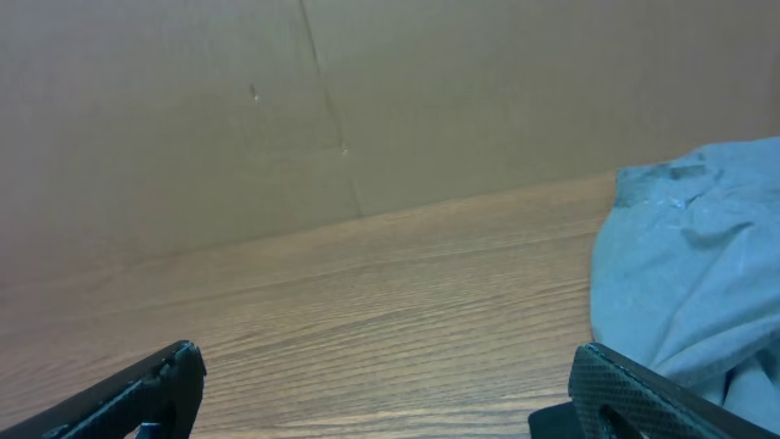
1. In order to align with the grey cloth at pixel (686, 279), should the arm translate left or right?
Right
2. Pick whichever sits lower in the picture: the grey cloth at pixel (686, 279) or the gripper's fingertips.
The gripper's fingertips
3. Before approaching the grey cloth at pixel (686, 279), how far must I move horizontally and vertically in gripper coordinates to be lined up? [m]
Right 0.231m; down 0.098m
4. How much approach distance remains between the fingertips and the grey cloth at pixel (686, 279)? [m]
Around 0.186m
